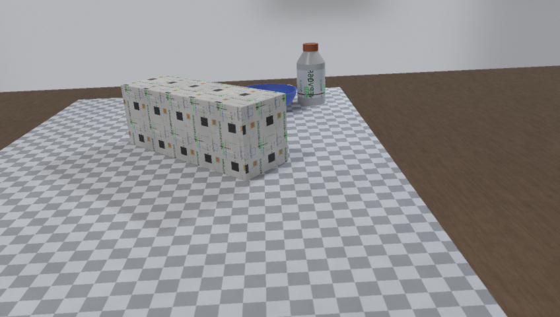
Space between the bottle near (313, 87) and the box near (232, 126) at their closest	25.1 cm
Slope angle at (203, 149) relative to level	90 degrees
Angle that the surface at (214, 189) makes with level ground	0 degrees
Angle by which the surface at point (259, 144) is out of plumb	0 degrees
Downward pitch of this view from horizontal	21 degrees
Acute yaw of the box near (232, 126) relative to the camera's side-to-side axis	40 degrees
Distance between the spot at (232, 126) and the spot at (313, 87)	36.8 cm
